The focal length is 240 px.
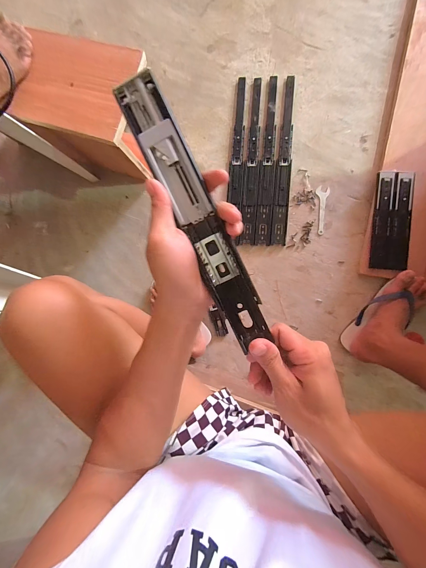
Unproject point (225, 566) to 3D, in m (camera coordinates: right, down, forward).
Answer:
(0.010, 0.230, 0.198)

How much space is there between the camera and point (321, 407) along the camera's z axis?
0.223 metres

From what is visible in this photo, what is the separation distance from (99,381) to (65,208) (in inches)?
28.30

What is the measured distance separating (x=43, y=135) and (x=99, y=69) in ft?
0.702

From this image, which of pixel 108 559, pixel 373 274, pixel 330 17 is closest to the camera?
pixel 108 559

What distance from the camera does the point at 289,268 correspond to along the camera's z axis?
2.309ft

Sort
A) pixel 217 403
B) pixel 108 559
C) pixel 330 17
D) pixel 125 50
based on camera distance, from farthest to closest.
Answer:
pixel 330 17
pixel 125 50
pixel 217 403
pixel 108 559

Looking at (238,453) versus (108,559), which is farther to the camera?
(238,453)

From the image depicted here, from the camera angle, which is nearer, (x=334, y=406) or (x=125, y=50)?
(x=334, y=406)

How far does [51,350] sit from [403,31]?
113.2 centimetres

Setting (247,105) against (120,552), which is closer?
(120,552)

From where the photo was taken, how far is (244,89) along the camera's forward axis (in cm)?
73.8

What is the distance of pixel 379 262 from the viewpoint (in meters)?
0.645

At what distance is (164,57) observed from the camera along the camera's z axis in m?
0.784

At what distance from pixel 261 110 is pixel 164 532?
914mm

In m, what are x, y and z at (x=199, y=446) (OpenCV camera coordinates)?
(-0.022, 0.262, 0.394)

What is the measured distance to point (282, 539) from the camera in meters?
0.227

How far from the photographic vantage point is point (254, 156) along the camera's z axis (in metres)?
0.720

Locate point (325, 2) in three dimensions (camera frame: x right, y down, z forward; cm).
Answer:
(33.1, -83.2, 72.1)

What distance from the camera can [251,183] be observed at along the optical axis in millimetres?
725

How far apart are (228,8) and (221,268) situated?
98.0 centimetres

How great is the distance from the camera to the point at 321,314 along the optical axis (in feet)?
2.238

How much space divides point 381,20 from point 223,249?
96.4 centimetres
